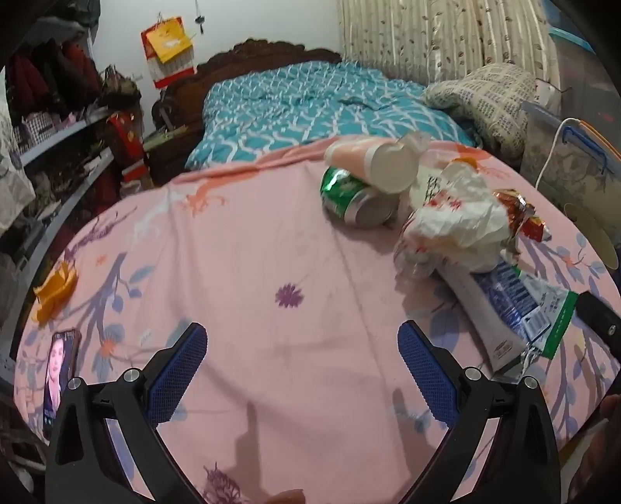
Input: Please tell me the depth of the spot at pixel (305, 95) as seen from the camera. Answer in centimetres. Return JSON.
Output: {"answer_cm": 113.2}
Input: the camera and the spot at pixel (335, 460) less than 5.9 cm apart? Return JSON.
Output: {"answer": false}
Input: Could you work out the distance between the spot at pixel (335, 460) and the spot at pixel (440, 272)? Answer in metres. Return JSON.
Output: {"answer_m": 0.179}
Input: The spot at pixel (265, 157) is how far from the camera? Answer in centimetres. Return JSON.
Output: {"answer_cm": 47.0}
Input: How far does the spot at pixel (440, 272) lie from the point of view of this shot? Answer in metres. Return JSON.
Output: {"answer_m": 0.195}
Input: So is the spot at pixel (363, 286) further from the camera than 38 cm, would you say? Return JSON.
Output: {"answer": false}
